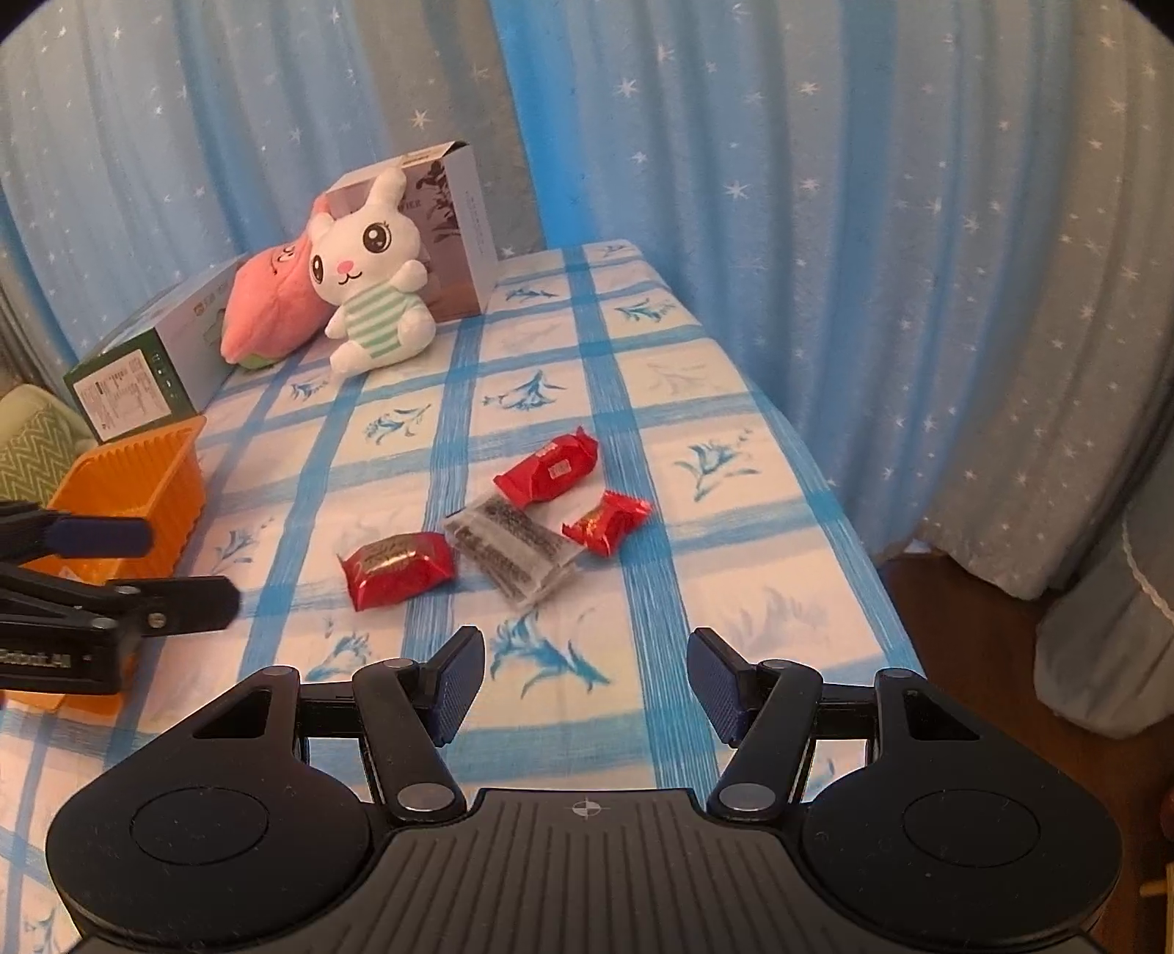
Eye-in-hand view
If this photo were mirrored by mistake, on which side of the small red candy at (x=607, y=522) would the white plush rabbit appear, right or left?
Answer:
right
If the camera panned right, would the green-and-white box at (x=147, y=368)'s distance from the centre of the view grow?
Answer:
yes
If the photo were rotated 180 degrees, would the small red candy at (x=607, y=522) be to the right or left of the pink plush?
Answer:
left
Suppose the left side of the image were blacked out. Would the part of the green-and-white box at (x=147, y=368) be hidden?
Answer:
yes
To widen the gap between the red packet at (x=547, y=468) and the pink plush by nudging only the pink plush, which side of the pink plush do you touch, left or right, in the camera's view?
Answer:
right
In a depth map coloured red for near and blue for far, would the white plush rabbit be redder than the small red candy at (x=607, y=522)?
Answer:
no
